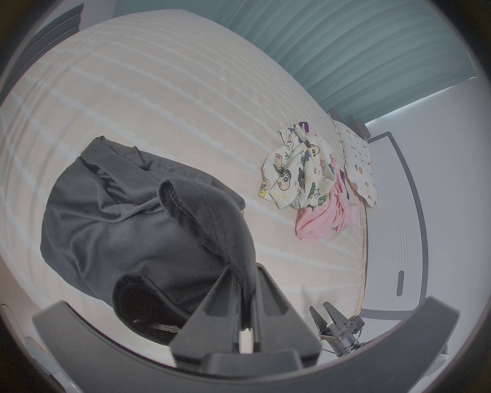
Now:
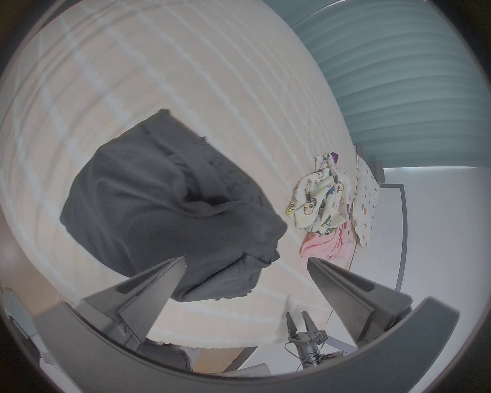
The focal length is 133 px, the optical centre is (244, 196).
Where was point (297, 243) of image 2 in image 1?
[288, 225]
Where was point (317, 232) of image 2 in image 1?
[308, 207]
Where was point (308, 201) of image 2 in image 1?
[281, 175]
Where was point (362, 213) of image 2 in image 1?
[358, 173]
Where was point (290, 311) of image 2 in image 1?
[313, 303]
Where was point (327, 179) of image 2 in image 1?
[298, 147]
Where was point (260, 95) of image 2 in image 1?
[194, 92]
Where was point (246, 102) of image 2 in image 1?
[179, 103]
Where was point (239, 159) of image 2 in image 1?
[182, 156]
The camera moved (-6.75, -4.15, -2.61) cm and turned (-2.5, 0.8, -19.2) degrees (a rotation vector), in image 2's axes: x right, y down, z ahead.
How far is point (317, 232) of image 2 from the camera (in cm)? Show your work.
In image 1: (308, 207)
Lens distortion: too large to triangulate
Depth by eye ≈ 34.8 cm
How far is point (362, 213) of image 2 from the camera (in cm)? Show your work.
In image 1: (358, 173)
Lens distortion: too large to triangulate
Depth by eye ≈ 70.5 cm
